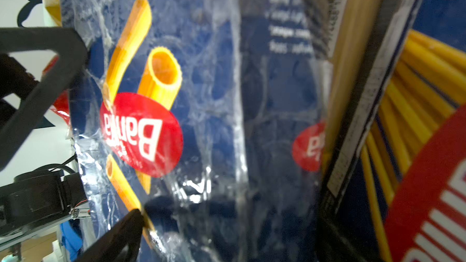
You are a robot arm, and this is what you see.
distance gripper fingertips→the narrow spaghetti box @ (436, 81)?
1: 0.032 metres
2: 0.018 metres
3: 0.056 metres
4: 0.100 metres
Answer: 4
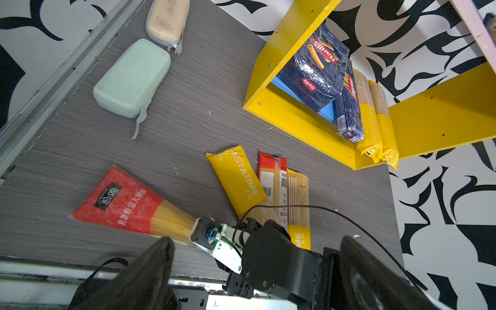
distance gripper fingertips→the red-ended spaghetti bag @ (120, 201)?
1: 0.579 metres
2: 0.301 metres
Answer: 2
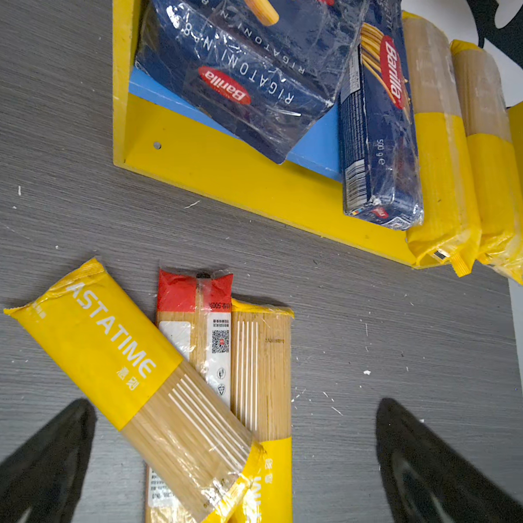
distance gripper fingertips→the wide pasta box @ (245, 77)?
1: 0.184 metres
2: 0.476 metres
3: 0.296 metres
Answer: 1
